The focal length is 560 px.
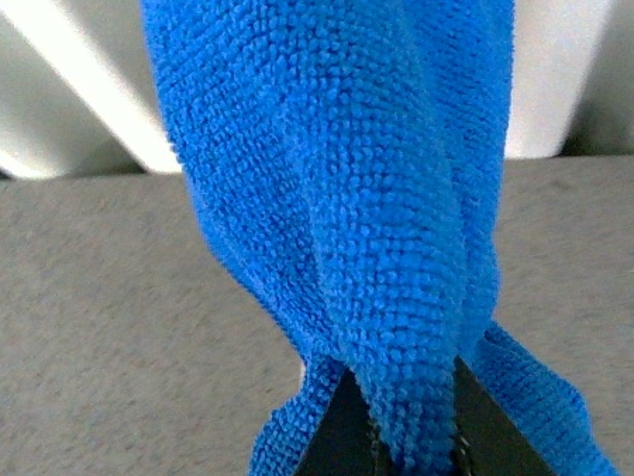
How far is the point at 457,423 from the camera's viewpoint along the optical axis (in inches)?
2.79

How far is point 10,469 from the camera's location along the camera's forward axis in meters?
0.435

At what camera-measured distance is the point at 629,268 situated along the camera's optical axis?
0.431 m

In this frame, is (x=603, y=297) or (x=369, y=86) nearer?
(x=369, y=86)

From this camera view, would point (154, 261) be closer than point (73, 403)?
No

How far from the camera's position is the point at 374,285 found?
0.073m

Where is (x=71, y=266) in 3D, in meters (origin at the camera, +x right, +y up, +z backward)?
(-0.218, -0.026, -0.508)

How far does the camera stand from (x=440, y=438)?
0.069m

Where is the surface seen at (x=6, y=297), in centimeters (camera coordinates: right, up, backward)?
(-27.3, -5.3, -50.5)

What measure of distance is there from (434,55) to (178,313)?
399 mm

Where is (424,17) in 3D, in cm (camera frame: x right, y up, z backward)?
(2.1, 4.3, -10.9)

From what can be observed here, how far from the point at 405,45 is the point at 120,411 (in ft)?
1.391

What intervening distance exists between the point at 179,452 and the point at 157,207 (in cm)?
21.6

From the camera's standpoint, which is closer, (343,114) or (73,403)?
(343,114)

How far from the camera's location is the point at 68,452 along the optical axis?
43.4 centimetres

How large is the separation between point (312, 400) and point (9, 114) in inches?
18.42

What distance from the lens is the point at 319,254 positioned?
80mm

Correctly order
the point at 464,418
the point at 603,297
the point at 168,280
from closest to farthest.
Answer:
the point at 464,418, the point at 603,297, the point at 168,280

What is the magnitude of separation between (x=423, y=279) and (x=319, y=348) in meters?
0.020

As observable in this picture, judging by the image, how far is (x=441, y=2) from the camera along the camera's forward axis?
112 mm

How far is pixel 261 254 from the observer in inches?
3.64

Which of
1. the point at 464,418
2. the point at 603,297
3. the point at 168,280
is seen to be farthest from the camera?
the point at 168,280
